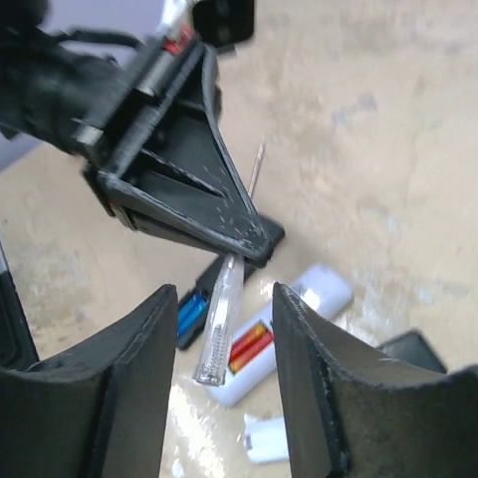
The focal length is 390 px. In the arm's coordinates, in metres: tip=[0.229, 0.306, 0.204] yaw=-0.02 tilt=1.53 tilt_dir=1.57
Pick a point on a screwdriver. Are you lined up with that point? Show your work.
Screwdriver: pixel (224, 306)
Spot straight below the gripper: (301, 415)
Error right in the picture ~ -0.008 m
Error up in the picture ~ 0.011 m
Picture right, in the arm's axes = (cos(yaw), sin(yaw)) = (cos(-0.02), sin(-0.02)) = (1.000, -0.020)
Picture up, in the arm's axes = (-sin(yaw), cos(yaw)) = (0.020, 1.000)
Move = error right * picture right + error up * picture up = -0.008 * (1.000, -0.020) + 0.011 * (0.020, 1.000) = (-0.008, 0.011) m
Target = tip + move = (0.229, 0.306) + (-0.008, 0.011) = (0.221, 0.317) m
Distance to move = sqrt((-0.008)**2 + 0.011**2) = 0.014 m
Lined up (within 0.02 m)? 0.014 < 0.02, so yes
